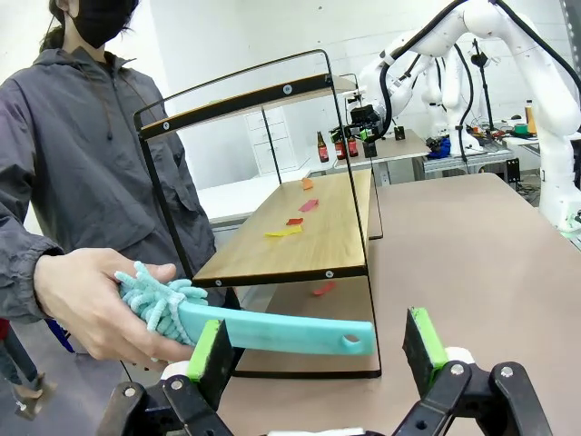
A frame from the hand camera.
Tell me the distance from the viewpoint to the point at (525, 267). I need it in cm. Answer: 47.2
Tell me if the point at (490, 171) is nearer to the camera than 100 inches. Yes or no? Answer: Yes.
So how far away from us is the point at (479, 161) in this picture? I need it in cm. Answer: 180.3
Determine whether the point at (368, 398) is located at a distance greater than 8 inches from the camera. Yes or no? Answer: Yes.
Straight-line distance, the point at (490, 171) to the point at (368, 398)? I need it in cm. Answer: 219.3
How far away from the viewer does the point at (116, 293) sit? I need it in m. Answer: 0.239
